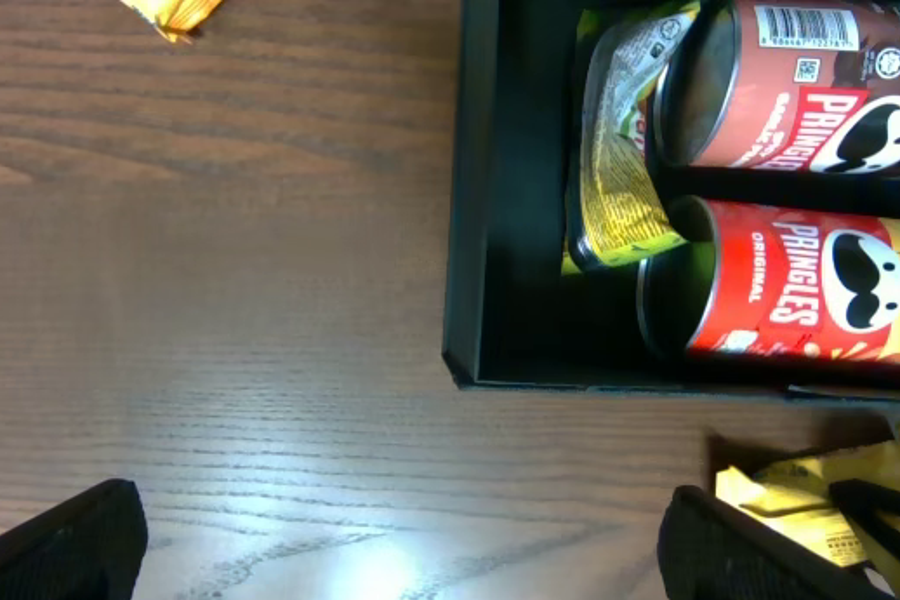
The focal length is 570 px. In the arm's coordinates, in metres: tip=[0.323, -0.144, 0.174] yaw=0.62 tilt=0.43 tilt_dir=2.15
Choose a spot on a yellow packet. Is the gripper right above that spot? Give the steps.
Yellow packet: at (176, 25)
Spot straight below the gripper: (389, 370)
Offset right in the picture: about -0.100 m
Offset up in the picture: about 0.160 m
Picture right, in the arm's axes = (cos(yaw), sin(yaw)) = (cos(0.62), sin(0.62)) = (0.814, 0.581)
Picture up, in the arm's axes = (-sin(yaw), cos(yaw)) = (-0.581, 0.814)
Move = offset right * picture right + offset up * picture up = -0.100 * (0.814, 0.581) + 0.160 * (-0.581, 0.814) = (-0.174, 0.072) m
Goal = tip + move = (0.323, -0.144) + (-0.174, 0.072) = (0.149, -0.072) m
Length of the move = sqrt((-0.174)^2 + 0.072^2) = 0.188 m
Lined up (within 0.02 m)? 0.188 >= 0.02, so no
